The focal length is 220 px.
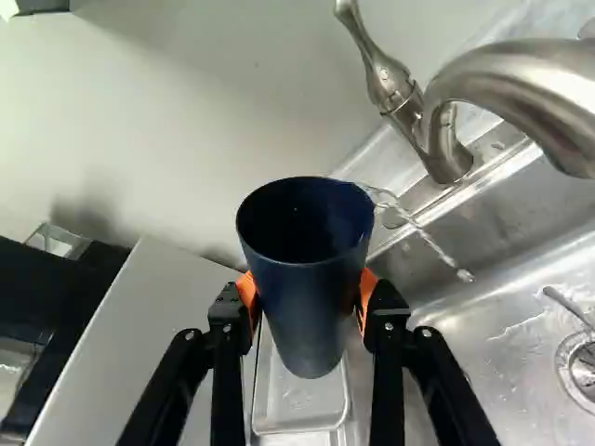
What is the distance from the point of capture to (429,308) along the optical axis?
17.79 inches

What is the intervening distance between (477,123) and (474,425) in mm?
411

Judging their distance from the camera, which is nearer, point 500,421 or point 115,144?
point 500,421

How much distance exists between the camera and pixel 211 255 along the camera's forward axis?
0.61 m

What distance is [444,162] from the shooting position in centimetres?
29.0

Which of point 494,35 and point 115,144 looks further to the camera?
point 115,144

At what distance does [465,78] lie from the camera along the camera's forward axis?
0.13 m

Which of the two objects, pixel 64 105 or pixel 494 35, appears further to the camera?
pixel 64 105

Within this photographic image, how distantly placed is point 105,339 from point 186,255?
199 millimetres

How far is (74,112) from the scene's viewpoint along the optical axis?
0.35 meters

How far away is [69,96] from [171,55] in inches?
7.22

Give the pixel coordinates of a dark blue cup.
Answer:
(305, 321)

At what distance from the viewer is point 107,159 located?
0.41 meters

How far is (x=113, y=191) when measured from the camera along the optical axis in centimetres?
45.5

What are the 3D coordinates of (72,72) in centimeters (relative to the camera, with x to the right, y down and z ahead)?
(-33.8, -23.2, 30.8)

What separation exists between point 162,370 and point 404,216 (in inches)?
14.34

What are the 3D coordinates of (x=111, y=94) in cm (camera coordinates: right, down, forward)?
(-29.8, -21.2, 33.2)

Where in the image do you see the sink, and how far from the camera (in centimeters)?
(502, 316), 37.7 centimeters

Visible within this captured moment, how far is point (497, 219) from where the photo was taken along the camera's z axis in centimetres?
32.5
